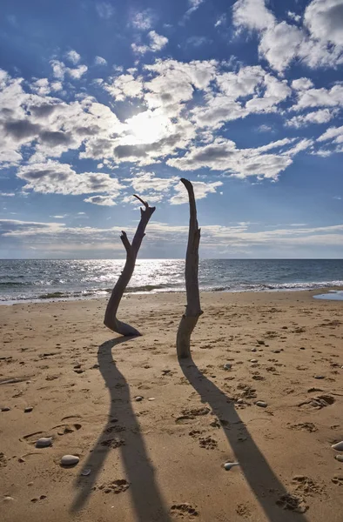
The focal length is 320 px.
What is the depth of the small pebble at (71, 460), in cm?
327.5
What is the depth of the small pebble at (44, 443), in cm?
364.1
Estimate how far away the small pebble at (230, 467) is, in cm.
316.9
